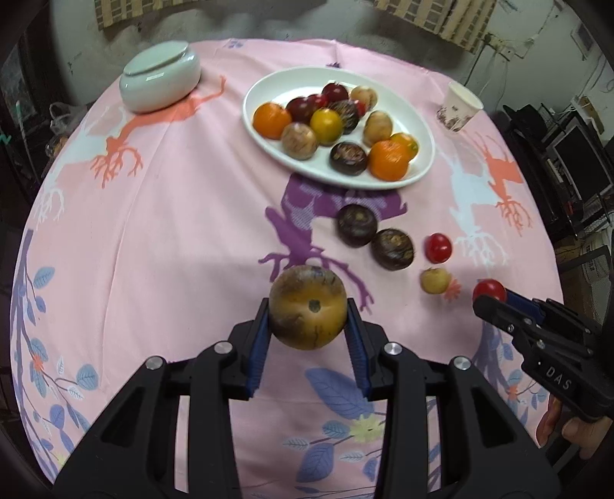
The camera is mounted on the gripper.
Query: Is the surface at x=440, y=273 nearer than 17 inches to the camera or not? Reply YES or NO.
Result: YES.
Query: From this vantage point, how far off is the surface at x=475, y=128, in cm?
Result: Roughly 36.7 centimeters.
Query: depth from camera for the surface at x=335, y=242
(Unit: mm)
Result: Roughly 223 millimeters from the viewpoint.
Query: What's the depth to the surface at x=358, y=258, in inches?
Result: 8.7 inches or so.
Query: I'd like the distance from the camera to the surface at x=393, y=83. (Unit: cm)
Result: 36.3 centimeters from the camera.
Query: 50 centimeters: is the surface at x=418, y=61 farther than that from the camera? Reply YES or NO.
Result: YES.
